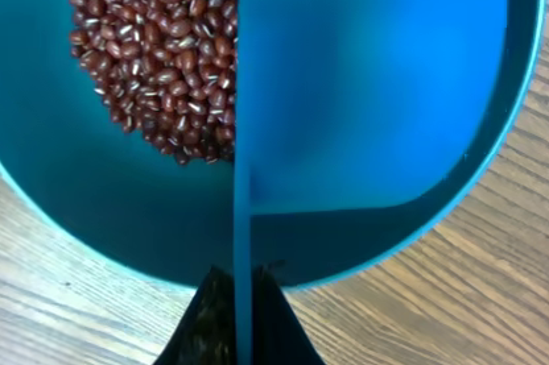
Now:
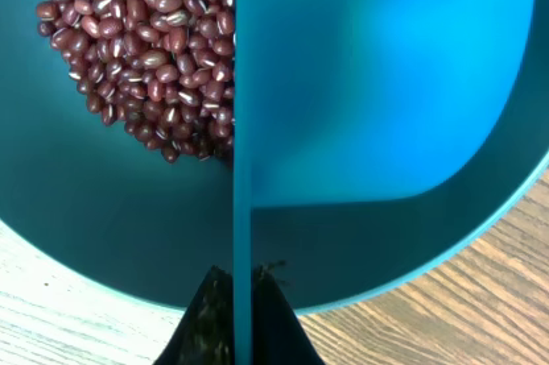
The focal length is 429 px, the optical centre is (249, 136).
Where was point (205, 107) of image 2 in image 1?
[211, 114]
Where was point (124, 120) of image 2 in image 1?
[141, 129]
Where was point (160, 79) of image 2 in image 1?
[172, 93]
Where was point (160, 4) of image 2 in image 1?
[173, 30]
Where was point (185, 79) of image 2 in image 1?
[194, 92]
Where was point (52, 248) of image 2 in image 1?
[80, 234]
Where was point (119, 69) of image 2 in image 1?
[137, 85]
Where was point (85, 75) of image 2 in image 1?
[108, 91]
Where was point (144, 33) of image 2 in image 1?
[159, 54]
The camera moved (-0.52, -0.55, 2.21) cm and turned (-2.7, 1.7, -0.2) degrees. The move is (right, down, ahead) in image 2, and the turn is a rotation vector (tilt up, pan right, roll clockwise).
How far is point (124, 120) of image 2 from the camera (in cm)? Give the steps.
Same point in image 1: (141, 129)
Lens distortion: small
Without the rotation = (141, 129) rotated by (2.7, -1.7, 0.2) degrees = (127, 108)
Disparity in y = 108 - 120 = -12 px
Pixels from centre = 108 - 136 = -28 px
Depth = (focal length · move down - pixels from centre · move ahead) / disparity = (429 · (-0.55) - (-28) · 2.21) / (-12) = (-235.95 - (-61.88)) / (-12) = -174.07 / (-12) = 14.5 cm
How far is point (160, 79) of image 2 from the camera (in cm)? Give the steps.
Same point in image 1: (172, 93)
Lens distortion: small
Without the rotation = (172, 93) rotated by (2.7, -1.7, 0.2) degrees = (158, 72)
Disparity in y = 72 - 79 = -7 px, too small to triangulate
Depth by eye ≈ 14.3 cm
